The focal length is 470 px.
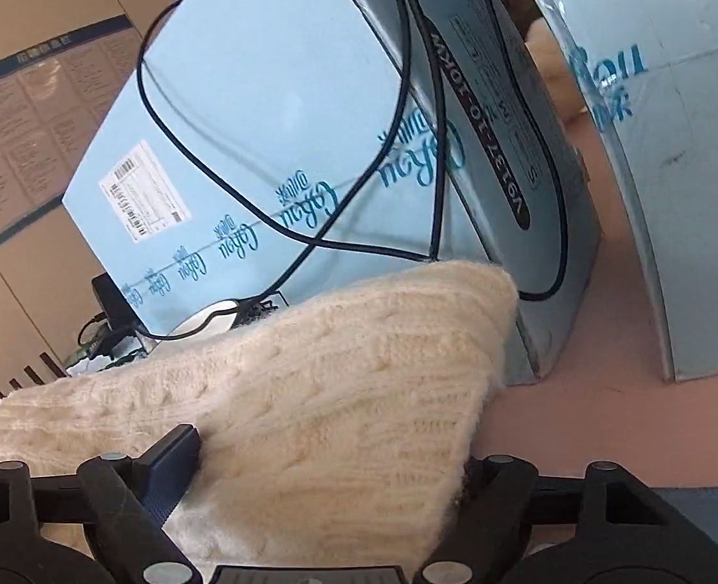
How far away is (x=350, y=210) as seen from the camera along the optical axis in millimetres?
243

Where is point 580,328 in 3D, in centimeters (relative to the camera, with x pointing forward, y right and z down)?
(26.7, 13.5, 2.0)

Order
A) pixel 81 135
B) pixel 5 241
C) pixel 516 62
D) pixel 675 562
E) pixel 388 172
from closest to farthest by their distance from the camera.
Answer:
pixel 675 562, pixel 388 172, pixel 516 62, pixel 5 241, pixel 81 135

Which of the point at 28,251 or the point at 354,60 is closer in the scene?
the point at 354,60

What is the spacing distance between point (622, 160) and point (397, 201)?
10.8 cm

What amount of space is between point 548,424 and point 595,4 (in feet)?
0.60

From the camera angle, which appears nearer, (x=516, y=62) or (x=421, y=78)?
(x=421, y=78)

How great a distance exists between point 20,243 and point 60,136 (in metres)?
0.52

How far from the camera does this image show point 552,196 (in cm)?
26.2

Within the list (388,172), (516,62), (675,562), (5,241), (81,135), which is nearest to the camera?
(675,562)

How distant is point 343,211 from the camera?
24.6 centimetres

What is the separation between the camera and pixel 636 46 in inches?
5.03

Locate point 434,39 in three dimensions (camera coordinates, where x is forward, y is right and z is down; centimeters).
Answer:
(20.1, 3.8, -11.9)

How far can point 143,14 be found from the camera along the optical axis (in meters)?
2.04

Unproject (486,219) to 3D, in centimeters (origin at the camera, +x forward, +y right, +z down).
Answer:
(21.0, 5.8, -3.3)

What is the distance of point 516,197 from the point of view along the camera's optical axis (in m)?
0.23

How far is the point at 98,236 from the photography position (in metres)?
0.48

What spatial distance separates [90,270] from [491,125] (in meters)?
1.93

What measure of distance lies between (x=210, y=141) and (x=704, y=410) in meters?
0.31

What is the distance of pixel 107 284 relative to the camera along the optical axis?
1.912 feet

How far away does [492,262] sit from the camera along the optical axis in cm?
21.8

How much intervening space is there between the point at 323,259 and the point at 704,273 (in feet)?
0.66

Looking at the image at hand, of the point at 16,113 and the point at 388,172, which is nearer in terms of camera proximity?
the point at 388,172
